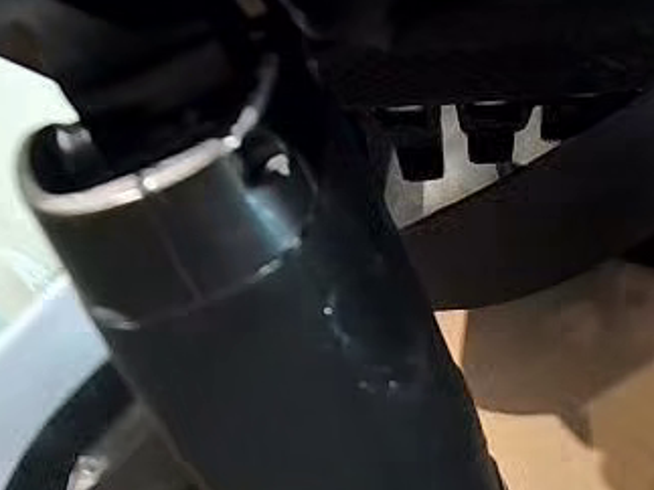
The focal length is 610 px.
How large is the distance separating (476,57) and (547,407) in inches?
5.63

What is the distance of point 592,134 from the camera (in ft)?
0.451

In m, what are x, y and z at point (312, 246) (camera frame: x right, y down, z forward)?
(-0.001, 0.000, 0.051)

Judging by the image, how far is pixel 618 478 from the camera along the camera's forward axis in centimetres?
14.6

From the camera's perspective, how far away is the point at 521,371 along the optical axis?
0.194 metres

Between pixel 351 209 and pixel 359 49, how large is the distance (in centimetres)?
1.7

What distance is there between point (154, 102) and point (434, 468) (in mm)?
42

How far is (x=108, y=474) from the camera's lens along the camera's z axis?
10.86 inches

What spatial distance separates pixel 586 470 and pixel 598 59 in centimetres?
13.0

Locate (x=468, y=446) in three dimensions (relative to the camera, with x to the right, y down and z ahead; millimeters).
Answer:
(15, 22, 64)

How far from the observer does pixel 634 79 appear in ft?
0.218

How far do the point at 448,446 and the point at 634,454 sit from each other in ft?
0.378

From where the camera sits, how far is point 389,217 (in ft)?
0.208

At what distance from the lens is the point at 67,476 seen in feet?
1.094

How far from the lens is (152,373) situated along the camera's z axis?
0.177 ft

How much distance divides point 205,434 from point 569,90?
54mm

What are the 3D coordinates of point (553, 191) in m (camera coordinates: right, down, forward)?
(0.055, -0.014, 0.146)

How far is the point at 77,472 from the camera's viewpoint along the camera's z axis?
0.333 meters
